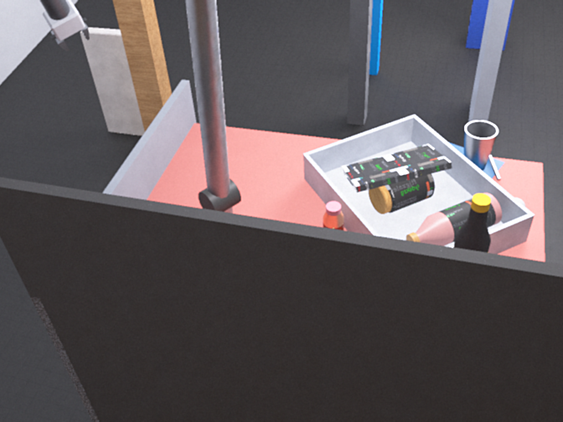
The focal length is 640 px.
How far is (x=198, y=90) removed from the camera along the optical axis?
1036 millimetres

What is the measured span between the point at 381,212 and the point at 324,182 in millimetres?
138

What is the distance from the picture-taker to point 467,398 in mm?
964

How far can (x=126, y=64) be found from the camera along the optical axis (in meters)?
2.790

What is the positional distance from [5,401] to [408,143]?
59.37 inches

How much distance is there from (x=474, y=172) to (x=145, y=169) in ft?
2.398

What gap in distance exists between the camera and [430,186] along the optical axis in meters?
1.380

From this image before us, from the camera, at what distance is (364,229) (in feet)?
4.238

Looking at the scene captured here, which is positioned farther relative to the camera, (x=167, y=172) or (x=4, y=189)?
(x=167, y=172)

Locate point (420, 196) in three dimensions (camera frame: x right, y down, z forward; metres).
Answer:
(0.295, -0.031, 1.381)

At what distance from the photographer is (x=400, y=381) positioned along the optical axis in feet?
3.224

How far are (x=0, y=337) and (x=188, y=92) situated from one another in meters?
1.219

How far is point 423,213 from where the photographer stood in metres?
1.400

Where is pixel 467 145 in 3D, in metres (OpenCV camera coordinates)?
(0.415, -0.148, 1.456)

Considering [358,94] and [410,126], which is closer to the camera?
[410,126]

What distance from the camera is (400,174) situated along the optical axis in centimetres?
133.6

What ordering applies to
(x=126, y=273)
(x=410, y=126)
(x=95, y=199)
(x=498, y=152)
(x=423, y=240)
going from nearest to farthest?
(x=95, y=199)
(x=126, y=273)
(x=423, y=240)
(x=410, y=126)
(x=498, y=152)
